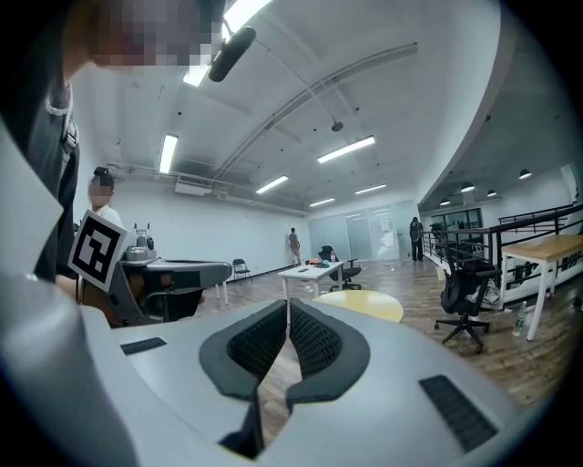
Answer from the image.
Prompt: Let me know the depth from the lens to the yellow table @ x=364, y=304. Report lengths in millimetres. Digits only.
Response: 768

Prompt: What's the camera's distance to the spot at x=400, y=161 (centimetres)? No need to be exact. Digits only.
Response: 398

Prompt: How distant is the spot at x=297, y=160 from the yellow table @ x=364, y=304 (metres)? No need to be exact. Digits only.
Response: 4.22

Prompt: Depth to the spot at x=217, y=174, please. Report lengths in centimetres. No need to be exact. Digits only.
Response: 350

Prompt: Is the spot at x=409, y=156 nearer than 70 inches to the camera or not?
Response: no

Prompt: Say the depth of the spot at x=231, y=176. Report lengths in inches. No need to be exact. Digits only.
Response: 168

